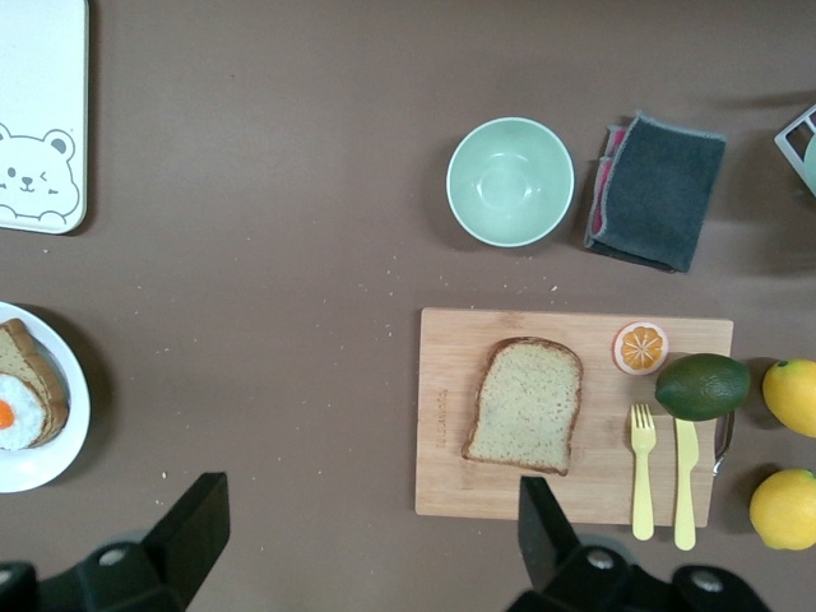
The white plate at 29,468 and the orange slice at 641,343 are 70.5 centimeters apart.
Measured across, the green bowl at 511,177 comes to 11.9 centimeters.
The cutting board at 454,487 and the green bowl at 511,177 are 34.4 centimeters apart.
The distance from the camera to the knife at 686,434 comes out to 52.9 centimeters.
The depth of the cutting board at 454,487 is 55.6 centimeters.
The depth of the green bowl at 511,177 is 50.2 centimeters.
